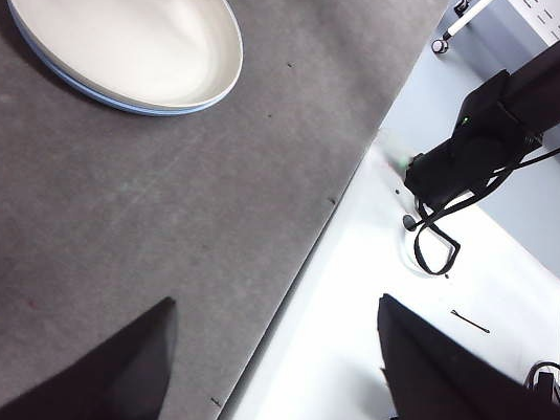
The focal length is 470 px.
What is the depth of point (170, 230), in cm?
37.0
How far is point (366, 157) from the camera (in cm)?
52.7
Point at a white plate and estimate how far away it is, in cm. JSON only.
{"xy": [114, 16], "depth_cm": 41.7}
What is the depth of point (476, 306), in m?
0.52
